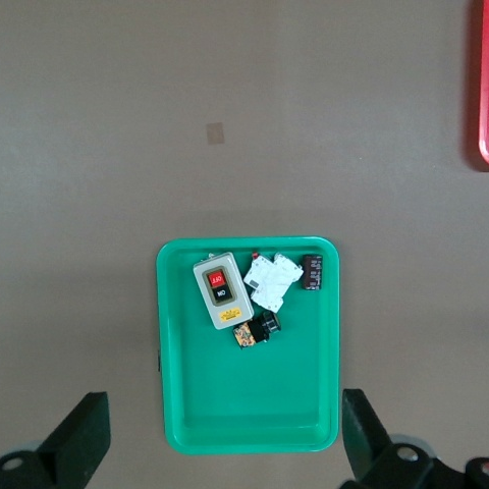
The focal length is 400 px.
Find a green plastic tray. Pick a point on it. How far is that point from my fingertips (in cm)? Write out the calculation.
Where the fingertips would meet: at (228, 398), depth ≈ 16.4 cm
Green plastic tray: at (264, 397), depth ≈ 62.1 cm
Forward = object depth - fingertip depth = 62.1 - 16.4 = 45.7 cm
Right of the fingertips ≈ 2.9 cm
Down from the fingertips ≈ 17.3 cm
Distance = √(forward² + right² + down²) = √(45.7² + 2.9² + 17.3²) = 49.0 cm
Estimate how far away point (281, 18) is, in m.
0.555
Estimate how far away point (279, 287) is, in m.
0.566
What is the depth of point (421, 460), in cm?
10.1
